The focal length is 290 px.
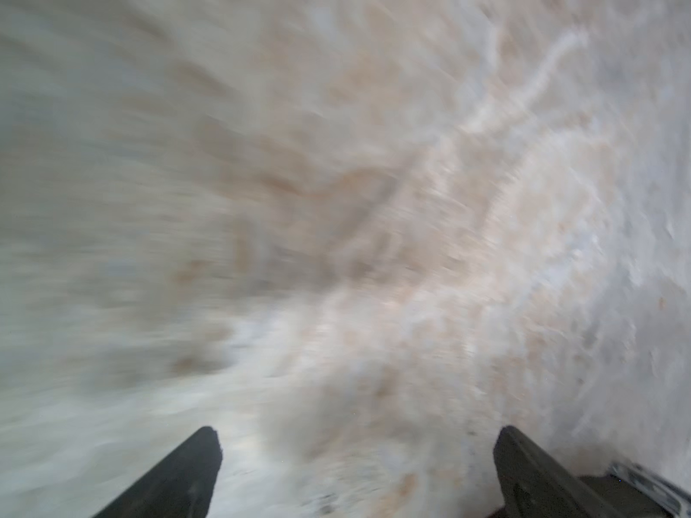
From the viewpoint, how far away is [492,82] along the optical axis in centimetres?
13.2

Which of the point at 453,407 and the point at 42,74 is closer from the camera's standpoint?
the point at 42,74

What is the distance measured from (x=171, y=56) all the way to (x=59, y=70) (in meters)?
0.030

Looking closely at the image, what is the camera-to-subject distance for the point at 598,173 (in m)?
0.158

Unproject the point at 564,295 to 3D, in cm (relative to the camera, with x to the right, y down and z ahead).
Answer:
(12.9, 2.0, 16.2)

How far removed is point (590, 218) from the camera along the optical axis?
16.0 centimetres

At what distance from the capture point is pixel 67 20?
90mm

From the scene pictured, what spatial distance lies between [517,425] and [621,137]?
168 millimetres

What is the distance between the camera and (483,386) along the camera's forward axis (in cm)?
15.4

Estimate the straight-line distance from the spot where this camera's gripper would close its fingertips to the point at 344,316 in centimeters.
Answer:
4.5

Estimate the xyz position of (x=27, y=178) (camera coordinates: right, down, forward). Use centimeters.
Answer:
(-9.4, -2.2, 9.2)

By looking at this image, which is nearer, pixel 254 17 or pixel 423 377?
pixel 254 17

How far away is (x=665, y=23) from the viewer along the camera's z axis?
156 mm

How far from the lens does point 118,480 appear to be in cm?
11.0

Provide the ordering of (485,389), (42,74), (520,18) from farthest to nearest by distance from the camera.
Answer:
(485,389), (520,18), (42,74)

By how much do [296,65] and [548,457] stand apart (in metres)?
0.139

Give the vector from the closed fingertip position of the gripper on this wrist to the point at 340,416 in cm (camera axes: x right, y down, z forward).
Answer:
(-0.7, 1.5, 3.9)

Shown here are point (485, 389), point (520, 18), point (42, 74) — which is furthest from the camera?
point (485, 389)

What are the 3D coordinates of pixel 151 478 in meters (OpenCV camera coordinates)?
(-0.046, 0.050, 0.071)

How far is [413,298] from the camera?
0.135 metres

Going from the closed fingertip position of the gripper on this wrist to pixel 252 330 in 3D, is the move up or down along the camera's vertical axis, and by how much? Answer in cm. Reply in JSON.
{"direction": "up", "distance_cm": 2.7}

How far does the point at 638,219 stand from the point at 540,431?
13.8cm

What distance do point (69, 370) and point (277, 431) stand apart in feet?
0.249

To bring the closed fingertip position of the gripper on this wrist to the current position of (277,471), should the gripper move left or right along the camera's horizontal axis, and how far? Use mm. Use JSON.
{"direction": "left", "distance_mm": 35}

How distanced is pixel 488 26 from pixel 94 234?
17.2 centimetres

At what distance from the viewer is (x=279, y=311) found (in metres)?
0.118

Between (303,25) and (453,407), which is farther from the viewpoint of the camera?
(453,407)
